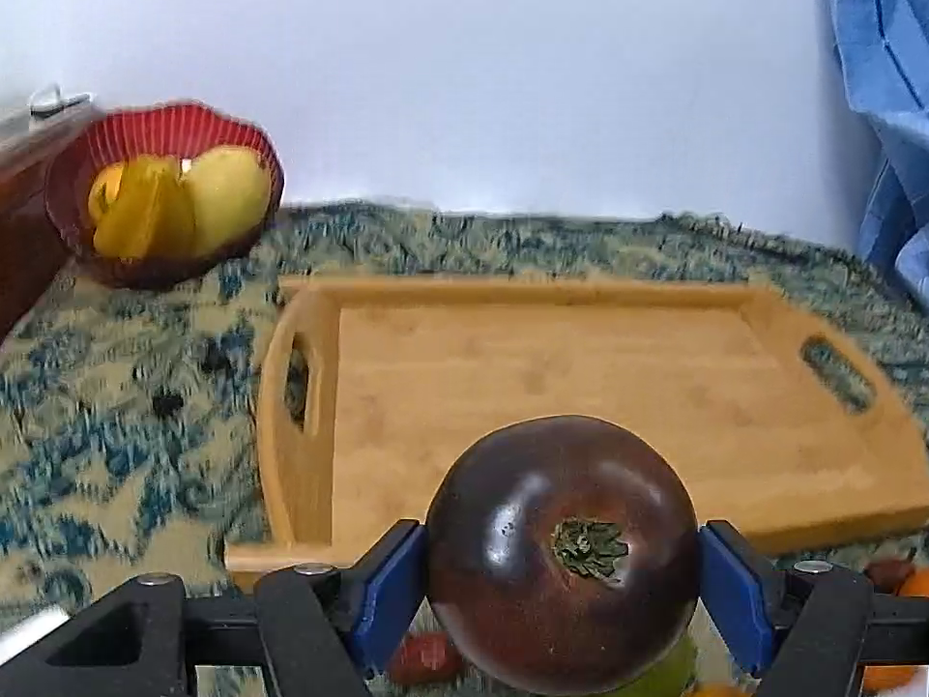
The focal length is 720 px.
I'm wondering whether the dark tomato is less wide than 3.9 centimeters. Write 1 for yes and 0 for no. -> 0
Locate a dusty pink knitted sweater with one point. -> I'd need a view that shows the dusty pink knitted sweater, and this one doesn't.
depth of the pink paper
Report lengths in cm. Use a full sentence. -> This image doesn't seem to have a pink paper in it.
